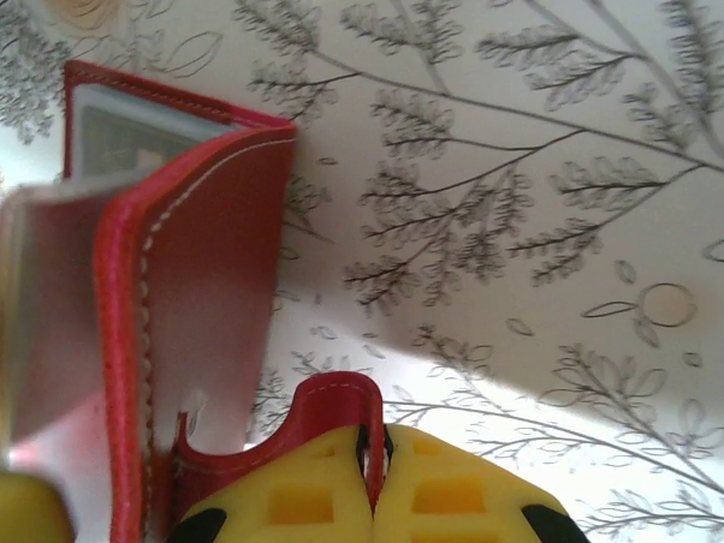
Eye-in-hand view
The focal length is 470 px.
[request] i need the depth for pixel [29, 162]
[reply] Looks like 16.7 centimeters.
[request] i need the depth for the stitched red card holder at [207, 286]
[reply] Looks like 8.7 centimeters.
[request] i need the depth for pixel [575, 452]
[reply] Looks like 10.3 centimeters.
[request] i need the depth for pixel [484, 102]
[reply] Looks like 9.3 centimeters.
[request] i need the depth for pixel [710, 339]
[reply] Looks like 8.6 centimeters.
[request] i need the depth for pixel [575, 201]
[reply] Looks like 9.0 centimeters.
